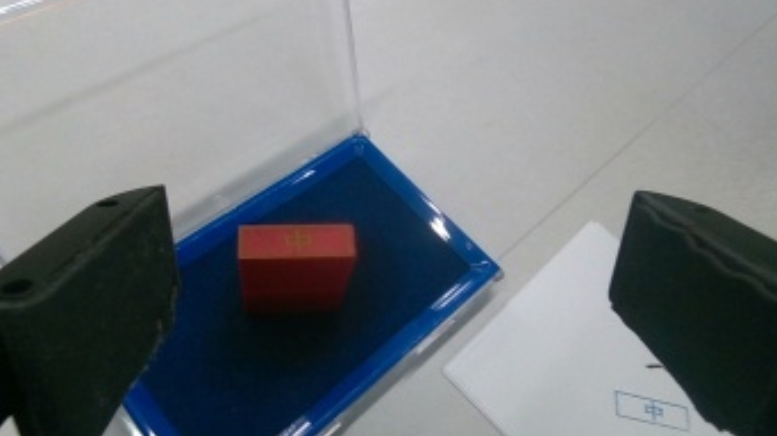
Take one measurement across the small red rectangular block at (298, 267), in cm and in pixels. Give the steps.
Real size ≈ 3.3 cm
Edge pixels: (240, 269), (355, 266)
Apparent size = √((355 − 240)² + (269 − 266)²) = 115 px
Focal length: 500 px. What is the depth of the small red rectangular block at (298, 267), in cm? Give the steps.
Distance from the camera = focal length × real size / apparent size = 500 × 3.3 / 115 = 14.3 cm
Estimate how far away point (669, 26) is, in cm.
31.3
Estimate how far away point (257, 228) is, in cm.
13.5
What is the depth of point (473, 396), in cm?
18.2
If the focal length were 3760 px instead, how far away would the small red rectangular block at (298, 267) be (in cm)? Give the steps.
Distance from the camera = focal length × real size / apparent size = 3760 × 3.3 / 115 = 107.9 cm
